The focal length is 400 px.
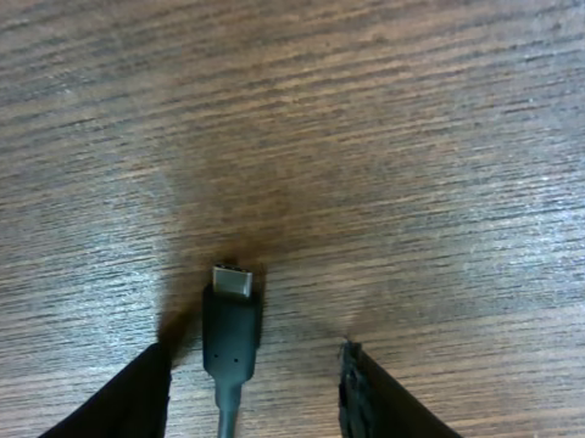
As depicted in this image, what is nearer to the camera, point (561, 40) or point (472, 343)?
point (561, 40)

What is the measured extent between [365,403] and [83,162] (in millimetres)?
70

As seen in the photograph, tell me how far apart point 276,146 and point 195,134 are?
0.048 ft

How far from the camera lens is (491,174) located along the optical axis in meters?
0.075

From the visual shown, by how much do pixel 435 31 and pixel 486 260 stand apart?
0.046 meters

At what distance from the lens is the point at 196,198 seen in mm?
75

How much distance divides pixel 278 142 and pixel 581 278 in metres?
0.068

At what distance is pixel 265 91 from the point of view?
67mm

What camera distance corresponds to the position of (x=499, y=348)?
0.095 metres

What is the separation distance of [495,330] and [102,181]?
0.293 feet

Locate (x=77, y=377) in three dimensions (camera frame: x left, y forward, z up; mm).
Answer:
(55, 96, -41)

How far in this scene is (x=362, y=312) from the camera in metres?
0.089

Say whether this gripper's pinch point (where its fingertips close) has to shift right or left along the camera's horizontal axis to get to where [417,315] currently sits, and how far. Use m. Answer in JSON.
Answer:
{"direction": "right", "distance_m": 0.036}

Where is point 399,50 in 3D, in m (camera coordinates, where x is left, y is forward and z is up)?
(-0.017, 0.065, 0.027)

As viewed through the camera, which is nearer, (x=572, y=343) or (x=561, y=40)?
(x=561, y=40)

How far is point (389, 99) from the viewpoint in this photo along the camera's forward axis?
6.8 centimetres

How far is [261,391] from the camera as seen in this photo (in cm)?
9.9

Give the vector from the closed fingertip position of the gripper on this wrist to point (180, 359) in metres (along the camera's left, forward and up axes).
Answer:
(0.018, -0.001, 0.000)

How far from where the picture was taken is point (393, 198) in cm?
7.7

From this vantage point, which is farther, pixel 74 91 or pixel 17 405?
pixel 17 405

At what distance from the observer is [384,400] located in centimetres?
6.8

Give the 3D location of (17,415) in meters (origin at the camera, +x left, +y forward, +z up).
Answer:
(0.076, 0.102, -0.055)

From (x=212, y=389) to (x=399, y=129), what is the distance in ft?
0.250

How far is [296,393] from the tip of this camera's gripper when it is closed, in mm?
15
